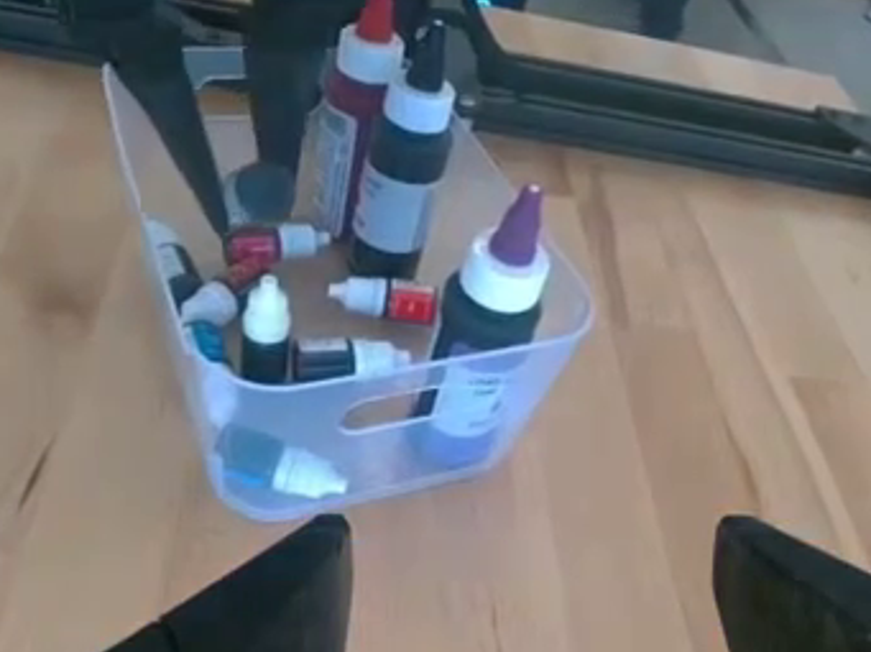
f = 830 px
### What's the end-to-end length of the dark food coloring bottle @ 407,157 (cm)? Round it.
11

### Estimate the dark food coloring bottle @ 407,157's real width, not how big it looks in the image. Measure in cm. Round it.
3

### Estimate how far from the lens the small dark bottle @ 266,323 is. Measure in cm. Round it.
31

